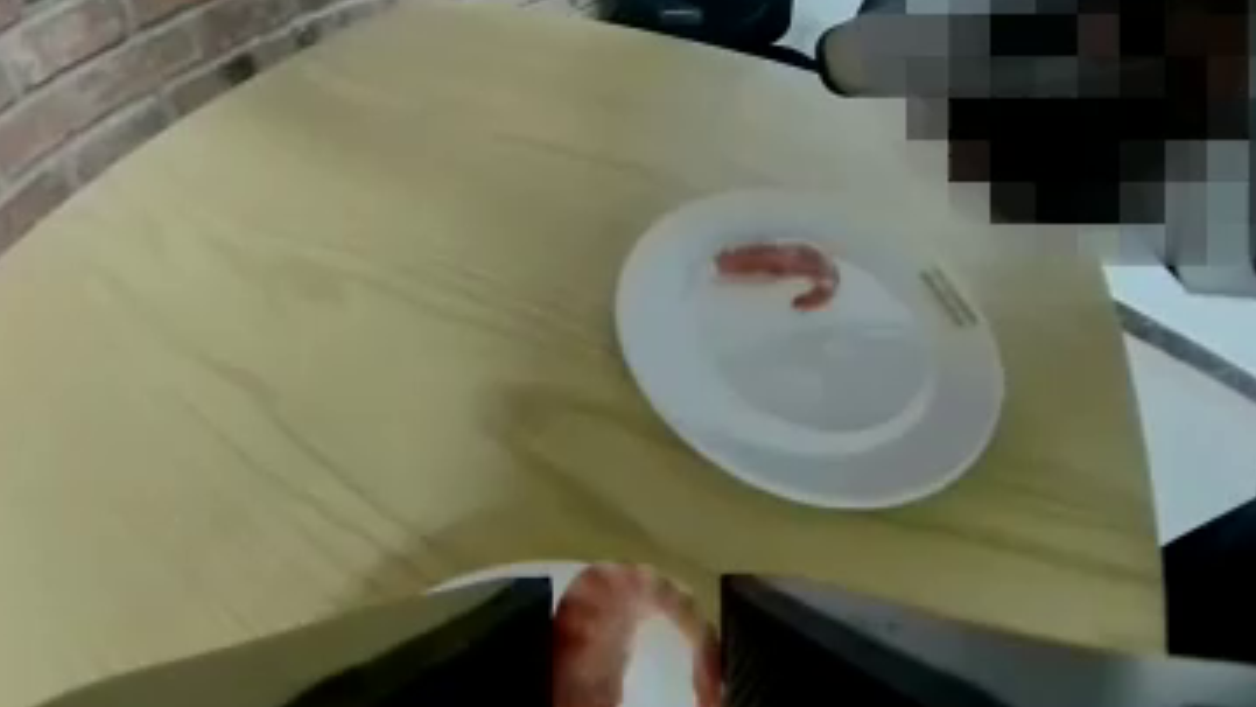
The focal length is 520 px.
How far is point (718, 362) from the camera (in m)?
0.193
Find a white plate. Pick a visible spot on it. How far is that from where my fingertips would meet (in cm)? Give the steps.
Where the fingertips would meet: at (667, 558), depth: about 11.0 cm
White plate: at (858, 400), depth: about 18.4 cm
Forward = object depth - fingertip depth = 18.4 - 11.0 = 7.4 cm
Right of the fingertips: about 7.6 cm
Down from the fingertips: about -2.3 cm
Total distance = sqrt(forward^2 + right^2 + down^2) = sqrt(7.4^2 + 7.6^2 + (-2.3)^2) = 10.9 cm
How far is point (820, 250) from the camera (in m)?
0.232
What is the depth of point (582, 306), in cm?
21.1
